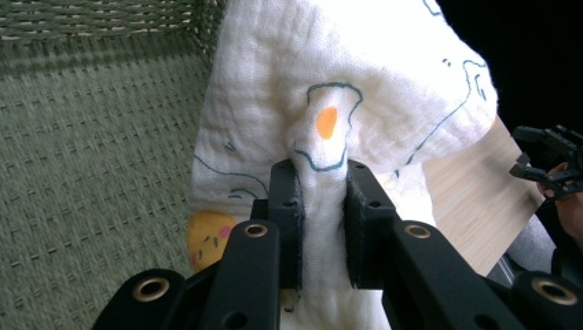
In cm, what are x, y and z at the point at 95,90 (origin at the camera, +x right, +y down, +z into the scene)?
(-18.7, -7.2, 28.2)

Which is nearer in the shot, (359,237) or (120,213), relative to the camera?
(359,237)

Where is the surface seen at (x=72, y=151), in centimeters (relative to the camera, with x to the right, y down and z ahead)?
(-19.1, -1.2, 25.8)

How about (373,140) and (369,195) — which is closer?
(369,195)

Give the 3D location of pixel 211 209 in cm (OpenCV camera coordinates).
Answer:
(-3.4, 1.9, 12.8)

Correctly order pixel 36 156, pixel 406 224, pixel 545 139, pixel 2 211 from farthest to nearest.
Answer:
pixel 545 139 → pixel 36 156 → pixel 2 211 → pixel 406 224

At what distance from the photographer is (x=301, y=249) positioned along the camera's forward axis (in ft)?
0.29

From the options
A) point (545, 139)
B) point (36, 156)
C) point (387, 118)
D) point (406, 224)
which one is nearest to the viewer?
point (406, 224)

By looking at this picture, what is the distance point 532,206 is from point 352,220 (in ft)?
2.12

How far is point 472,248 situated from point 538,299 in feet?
1.51

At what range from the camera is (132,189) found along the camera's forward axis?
26.8 centimetres

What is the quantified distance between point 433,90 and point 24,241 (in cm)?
29.1

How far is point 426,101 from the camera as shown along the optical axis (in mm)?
98

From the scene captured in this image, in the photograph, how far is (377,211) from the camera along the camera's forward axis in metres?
0.07

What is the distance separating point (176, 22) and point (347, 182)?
322mm

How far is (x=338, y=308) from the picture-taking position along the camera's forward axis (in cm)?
8.9

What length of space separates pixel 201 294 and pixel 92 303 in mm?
224

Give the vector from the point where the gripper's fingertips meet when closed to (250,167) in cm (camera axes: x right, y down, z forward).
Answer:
(-2.5, -0.7, 0.3)

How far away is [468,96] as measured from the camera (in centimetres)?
10.6

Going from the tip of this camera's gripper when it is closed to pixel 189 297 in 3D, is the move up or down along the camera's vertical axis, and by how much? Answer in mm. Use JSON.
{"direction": "down", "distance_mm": 20}

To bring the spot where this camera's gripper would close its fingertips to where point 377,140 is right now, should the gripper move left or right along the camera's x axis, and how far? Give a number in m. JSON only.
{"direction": "right", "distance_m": 0.022}

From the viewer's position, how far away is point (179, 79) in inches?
12.68

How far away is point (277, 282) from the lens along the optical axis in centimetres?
5.6

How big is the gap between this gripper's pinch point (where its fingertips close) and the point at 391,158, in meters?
0.03

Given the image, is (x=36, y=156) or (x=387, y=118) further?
(x=36, y=156)

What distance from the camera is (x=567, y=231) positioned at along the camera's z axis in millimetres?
519

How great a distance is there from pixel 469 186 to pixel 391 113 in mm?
474
